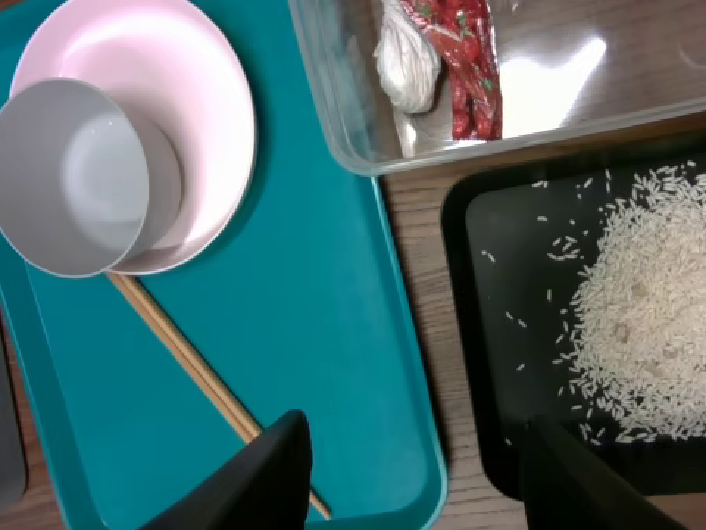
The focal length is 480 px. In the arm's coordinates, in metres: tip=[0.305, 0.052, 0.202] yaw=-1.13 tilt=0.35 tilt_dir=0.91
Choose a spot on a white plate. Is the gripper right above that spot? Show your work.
White plate: at (141, 46)
Spot straight below the gripper: (470, 282)
Gap right in the image ≈ -0.221 m
Gap up in the image ≈ 0.154 m
Image right, in the arm's axes = (cos(yaw), sin(yaw)) = (cos(-1.13), sin(-1.13)) = (0.427, -0.904)
Image up, in the arm's axes = (-sin(yaw), cos(yaw)) = (0.904, 0.427)
Move = gap right × image right + gap up × image up = -0.221 × (0.427, -0.904) + 0.154 × (0.904, 0.427) = (0.045, 0.266) m
New position = tip + move = (0.305, 0.052) + (0.045, 0.266) = (0.350, 0.318) m
Distance to move = √(0.045² + 0.266²) = 0.270 m
Lined up (within 0.02 m)? 0.270 ≥ 0.02, so no
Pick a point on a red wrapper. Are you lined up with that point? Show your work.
Red wrapper: at (458, 44)
Spot straight below the gripper: (470, 282)
Gap right in the image ≈ -0.007 m
Gap up in the image ≈ 0.133 m
Image right, in the arm's axes = (cos(yaw), sin(yaw)) = (cos(-1.13), sin(-1.13)) = (0.427, -0.904)
Image up, in the arm's axes = (-sin(yaw), cos(yaw)) = (0.904, 0.427)
Move = gap right × image right + gap up × image up = -0.007 × (0.427, -0.904) + 0.133 × (0.904, 0.427) = (0.117, 0.063) m
New position = tip + move = (0.305, 0.052) + (0.117, 0.063) = (0.422, 0.115) m
Distance to move = √(0.117² + 0.063²) = 0.133 m
Lined up (within 0.02 m)? 0.133 ≥ 0.02, so no
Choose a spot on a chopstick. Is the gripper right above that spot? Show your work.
Chopstick: at (239, 418)
Spot straight below the gripper: (470, 282)
Gap right in the image ≈ -0.159 m
Gap up in the image ≈ -0.101 m
Image right, in the arm's axes = (cos(yaw), sin(yaw)) = (cos(-1.13), sin(-1.13)) = (0.427, -0.904)
Image up, in the arm's axes = (-sin(yaw), cos(yaw)) = (0.904, 0.427)
Move = gap right × image right + gap up × image up = -0.159 × (0.427, -0.904) + (-0.101) × (0.904, 0.427) = (-0.159, 0.101) m
New position = tip + move = (0.305, 0.052) + (-0.159, 0.101) = (0.146, 0.153) m
Distance to move = √((-0.159)² + 0.101²) = 0.188 m
Lined up (within 0.02 m)? 0.188 ≥ 0.02, so no
